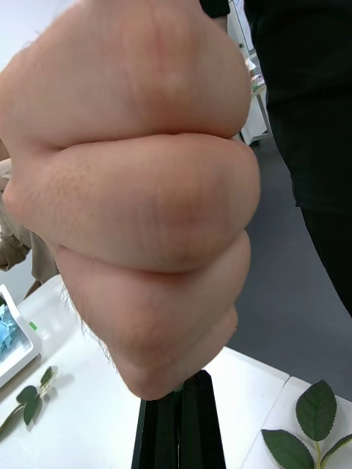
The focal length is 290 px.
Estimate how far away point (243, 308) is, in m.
1.503
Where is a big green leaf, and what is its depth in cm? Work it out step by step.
Position in the image: (317, 412)
Opposite edges: (307, 390), (328, 433)
Span in the image = sqrt((328 - 307)^2 + (433 - 390)^2) = 48 px
Physical span ≈ 5.1 cm
Depth = focal length * physical span / span in the image = 290 * 5.1 / 48 = 30.8 cm
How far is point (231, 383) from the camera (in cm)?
39.4
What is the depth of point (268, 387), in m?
0.366
